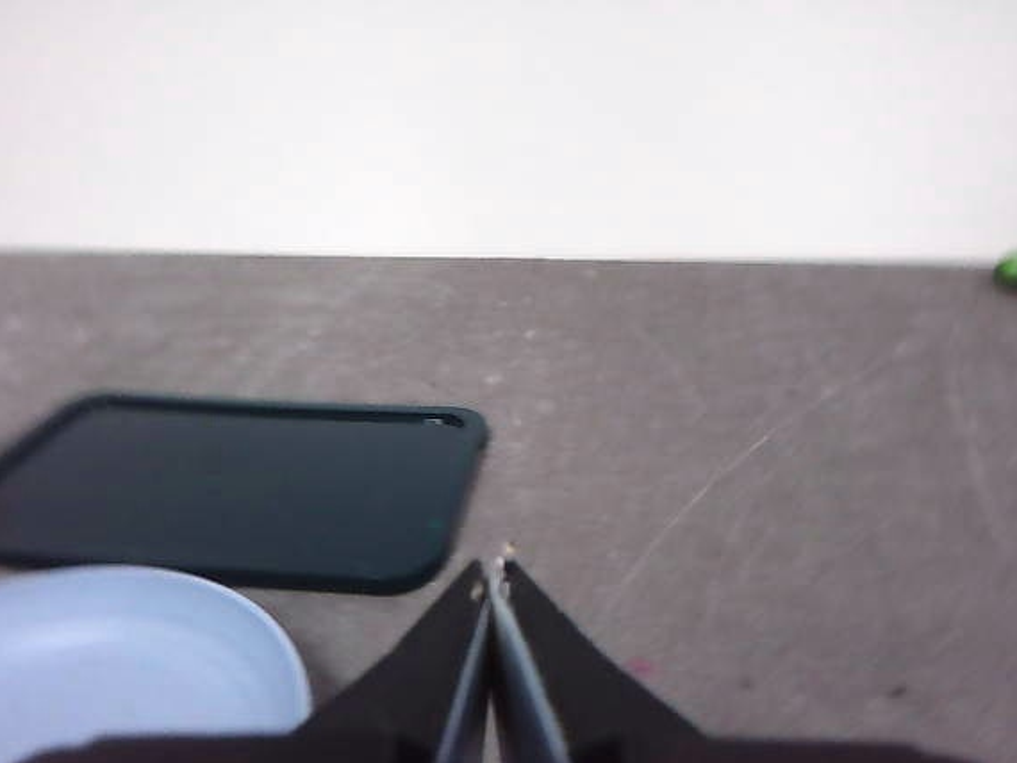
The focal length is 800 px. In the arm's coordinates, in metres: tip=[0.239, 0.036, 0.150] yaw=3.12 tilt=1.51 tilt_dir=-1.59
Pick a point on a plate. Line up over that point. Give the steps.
Plate: at (33, 664)
Where the gripper would land: below the image
Error right in the image: about -0.185 m
Error up in the image: about 0.149 m
Image right, in the arm's axes = (cos(yaw), sin(yaw)) = (cos(3.12), sin(3.12)) = (-1.000, 0.022)
Image up, in the arm's axes = (-sin(yaw), cos(yaw)) = (-0.022, -1.000)
Move = error right * image right + error up * image up = -0.185 * (-1.000, 0.022) + 0.149 * (-0.022, -1.000) = (0.182, -0.153) m
New position = tip + move = (0.239, 0.036) + (0.182, -0.153) = (0.421, -0.117) m
Length of the move = sqrt(0.182^2 + (-0.153)^2) = 0.238 m
Lined up before the move (within 0.02 m)? 0.238 >= 0.02, so no
